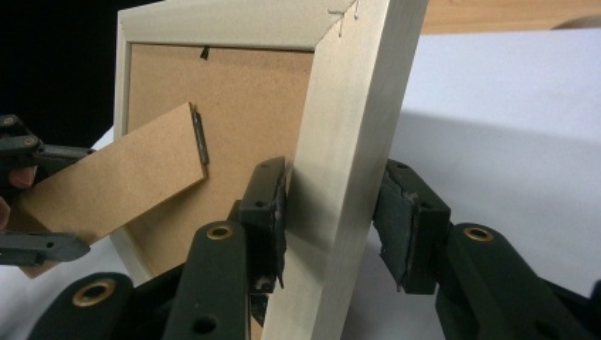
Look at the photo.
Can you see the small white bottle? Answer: No
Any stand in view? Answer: Yes
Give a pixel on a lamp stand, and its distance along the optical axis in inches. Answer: Can't see any lamp stand
